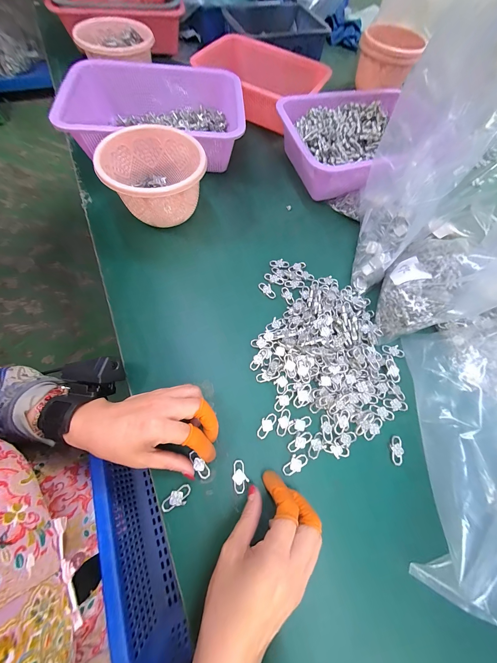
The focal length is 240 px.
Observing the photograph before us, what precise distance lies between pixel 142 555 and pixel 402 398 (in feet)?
1.171

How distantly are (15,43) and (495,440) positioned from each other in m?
2.519

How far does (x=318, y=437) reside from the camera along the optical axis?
11.08 inches

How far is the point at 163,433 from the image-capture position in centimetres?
22.3

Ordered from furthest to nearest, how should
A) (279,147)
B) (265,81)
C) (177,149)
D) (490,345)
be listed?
(265,81) → (279,147) → (177,149) → (490,345)

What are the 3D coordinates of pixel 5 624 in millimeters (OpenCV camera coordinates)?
(-147, 176, 142)

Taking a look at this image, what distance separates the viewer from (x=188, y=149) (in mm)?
372

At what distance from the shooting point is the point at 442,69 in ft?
0.818

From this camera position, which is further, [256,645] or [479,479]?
[479,479]

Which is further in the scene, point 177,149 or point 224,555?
point 177,149

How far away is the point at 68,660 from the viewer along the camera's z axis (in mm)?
161

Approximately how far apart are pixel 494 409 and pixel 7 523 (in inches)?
19.88

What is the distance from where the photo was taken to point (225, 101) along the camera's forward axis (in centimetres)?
48.3

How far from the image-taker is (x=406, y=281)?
0.313 metres

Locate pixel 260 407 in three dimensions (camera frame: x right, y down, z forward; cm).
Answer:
(1.5, 9.3, 29.1)

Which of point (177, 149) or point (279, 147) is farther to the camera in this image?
point (279, 147)

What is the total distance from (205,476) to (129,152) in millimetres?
470

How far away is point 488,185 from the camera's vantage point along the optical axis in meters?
0.323

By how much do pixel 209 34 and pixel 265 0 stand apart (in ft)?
0.601

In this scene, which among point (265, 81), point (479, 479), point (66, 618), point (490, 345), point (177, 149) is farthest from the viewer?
point (265, 81)

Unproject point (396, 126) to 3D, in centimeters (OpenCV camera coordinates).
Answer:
(18.8, -26.1, 30.0)

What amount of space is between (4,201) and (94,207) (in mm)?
1436

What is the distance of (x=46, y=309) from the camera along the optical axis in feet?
3.525
